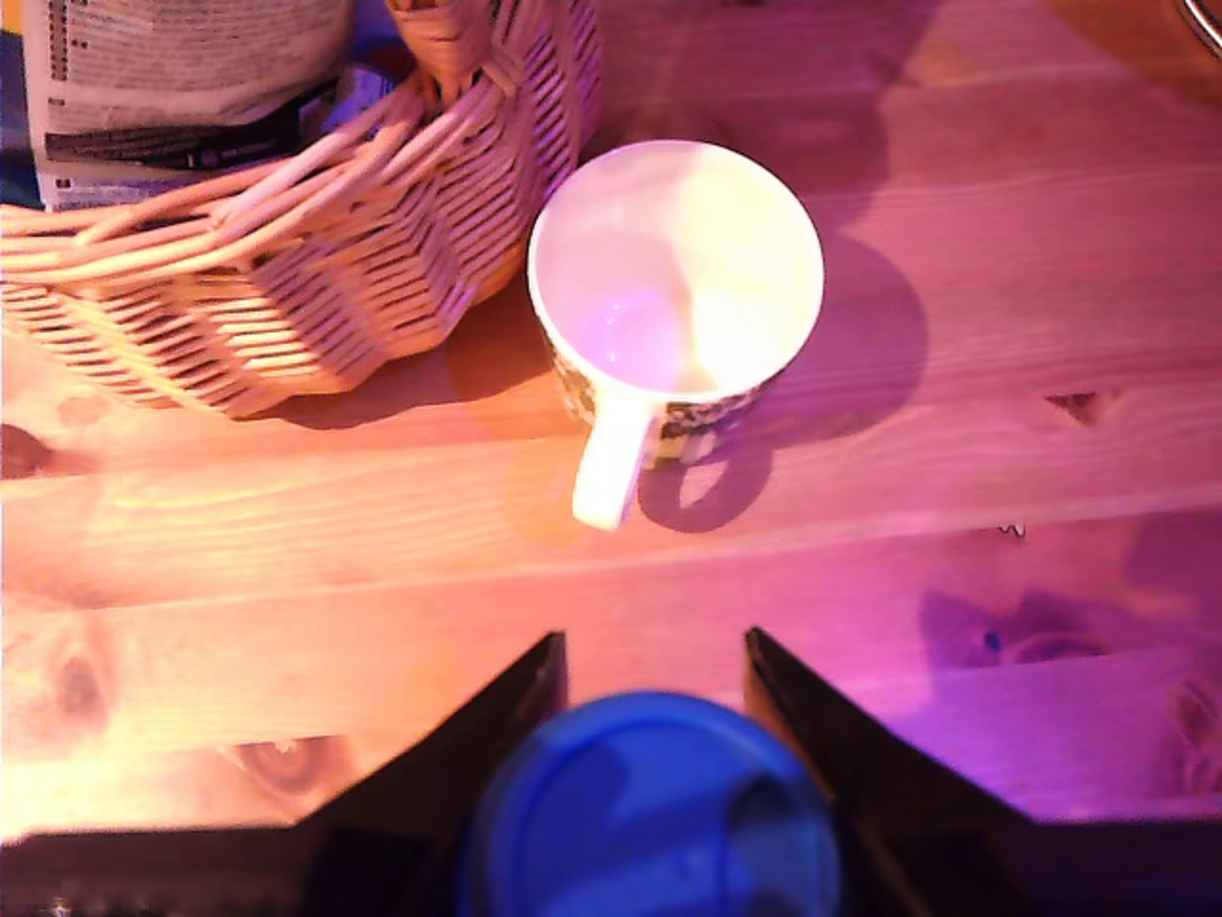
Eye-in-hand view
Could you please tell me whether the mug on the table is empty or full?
It looks empty
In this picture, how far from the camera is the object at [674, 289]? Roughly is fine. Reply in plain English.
That's 31 centimeters.
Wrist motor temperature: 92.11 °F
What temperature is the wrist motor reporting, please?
92.11 °F
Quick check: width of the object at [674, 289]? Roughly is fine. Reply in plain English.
Something like 8 centimeters.
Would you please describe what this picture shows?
A white mug with a dark pattern on its outside stands on a wooden table beside a wicker basket of printed papers, with a gripper and a round blue object at the bottom of the view under warm and purple light.
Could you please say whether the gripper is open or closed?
The gripper is open, with its jaws apart.
